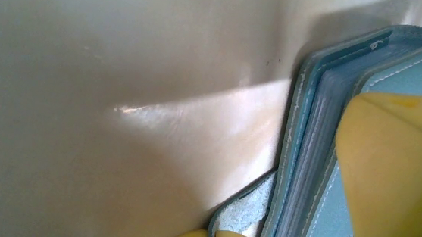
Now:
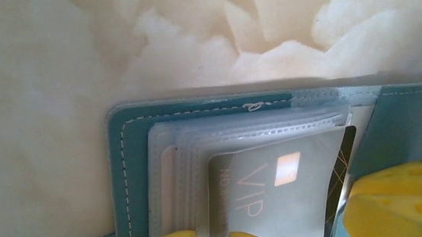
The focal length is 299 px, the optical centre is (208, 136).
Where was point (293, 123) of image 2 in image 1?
moved
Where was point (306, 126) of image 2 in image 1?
moved
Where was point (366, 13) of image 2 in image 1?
out of view
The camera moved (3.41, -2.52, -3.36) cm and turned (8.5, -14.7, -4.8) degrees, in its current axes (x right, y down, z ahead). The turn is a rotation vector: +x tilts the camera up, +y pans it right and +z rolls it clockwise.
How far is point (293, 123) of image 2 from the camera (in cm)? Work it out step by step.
In image 1: it moved, so can't triangulate
Depth ~ 9.1 cm
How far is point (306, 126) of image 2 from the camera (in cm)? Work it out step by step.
In image 1: it moved, so can't triangulate
Depth ~ 9.2 cm
